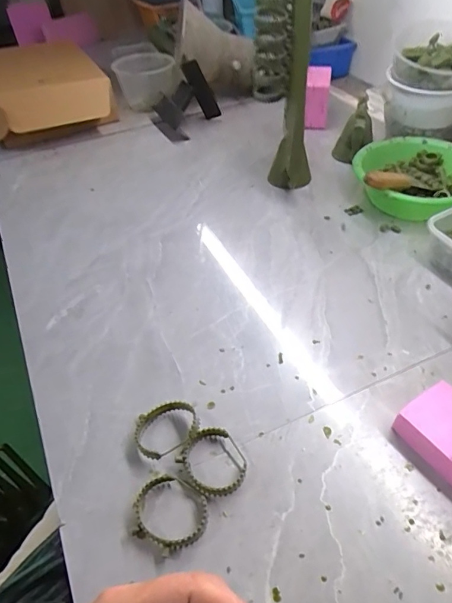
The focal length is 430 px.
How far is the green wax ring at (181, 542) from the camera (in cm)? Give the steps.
Edge pixels: (169, 474), (169, 555)
Physical size ~ 7.4 cm
Size in pixels = 555 - 474 = 81 px
Distance from the camera = focal length * physical size / size in pixels = 430 * 7.4 / 81 = 39.3 cm
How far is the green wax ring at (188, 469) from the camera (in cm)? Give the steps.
Edge pixels: (212, 427), (212, 497)
Physical size ~ 6.9 cm
Size in pixels = 497 - 427 = 70 px
Distance from the camera = focal length * physical size / size in pixels = 430 * 6.9 / 70 = 42.4 cm
